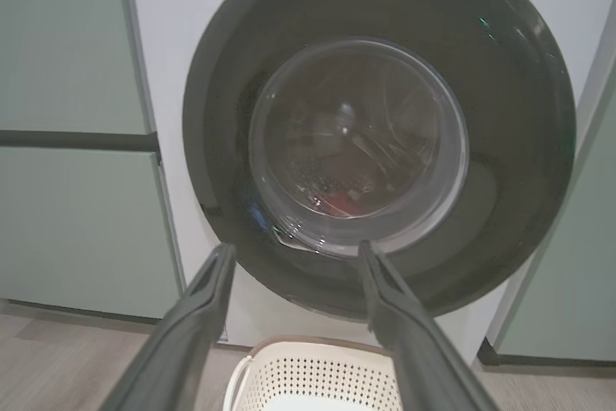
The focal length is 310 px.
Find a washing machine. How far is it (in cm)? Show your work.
Location: (365, 109)
Edges: (164, 176), (569, 176)
Span in the image = 569 - 164 = 405 px
True span ≈ 55.2 cm
Depth = focal length * true span / span in the image = 310 * 55.2 / 405 = 42.3 cm
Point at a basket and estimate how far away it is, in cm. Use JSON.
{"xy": [311, 397], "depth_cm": 61.0}
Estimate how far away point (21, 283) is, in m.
0.737
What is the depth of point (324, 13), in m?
0.367
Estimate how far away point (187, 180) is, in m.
0.521
